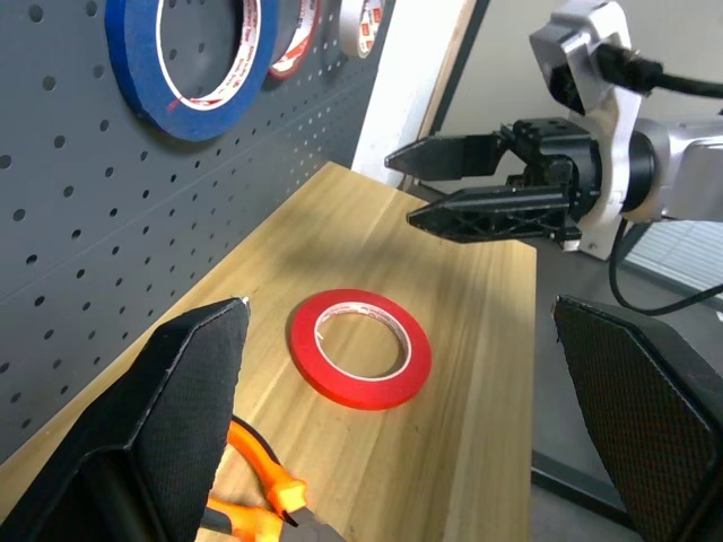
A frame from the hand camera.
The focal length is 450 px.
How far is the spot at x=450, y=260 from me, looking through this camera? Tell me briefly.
The camera is 494 mm from the spot at x=450, y=260.
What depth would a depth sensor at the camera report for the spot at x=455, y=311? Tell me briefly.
429 mm, roughly.
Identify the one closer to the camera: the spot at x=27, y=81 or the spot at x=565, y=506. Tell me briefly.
It looks like the spot at x=27, y=81 is nearer.
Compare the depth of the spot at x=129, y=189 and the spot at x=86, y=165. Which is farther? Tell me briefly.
That would be the spot at x=129, y=189.
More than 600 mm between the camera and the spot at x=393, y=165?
no
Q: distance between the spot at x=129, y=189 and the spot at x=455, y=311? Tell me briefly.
Estimated: 302 mm.
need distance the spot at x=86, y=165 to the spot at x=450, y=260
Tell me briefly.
About 371 mm apart.
